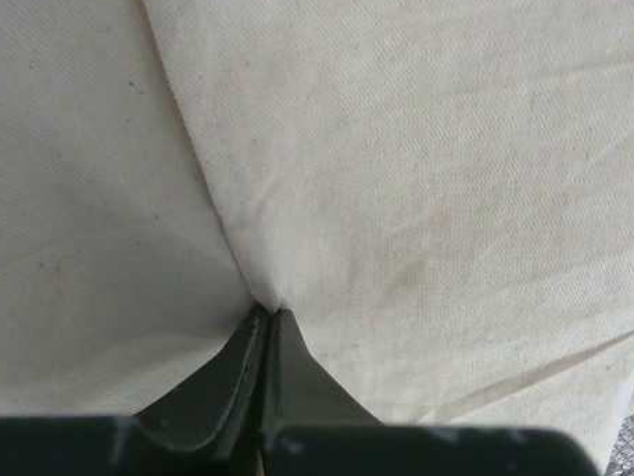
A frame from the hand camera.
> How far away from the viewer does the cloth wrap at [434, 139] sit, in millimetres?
Approximately 135 mm
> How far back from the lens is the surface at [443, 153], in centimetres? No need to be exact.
Approximately 14 cm
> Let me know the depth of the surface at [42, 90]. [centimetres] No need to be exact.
Approximately 10 cm
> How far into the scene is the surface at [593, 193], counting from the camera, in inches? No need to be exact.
Approximately 6 in
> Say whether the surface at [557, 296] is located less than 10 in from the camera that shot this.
Yes
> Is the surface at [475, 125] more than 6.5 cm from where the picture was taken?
Yes
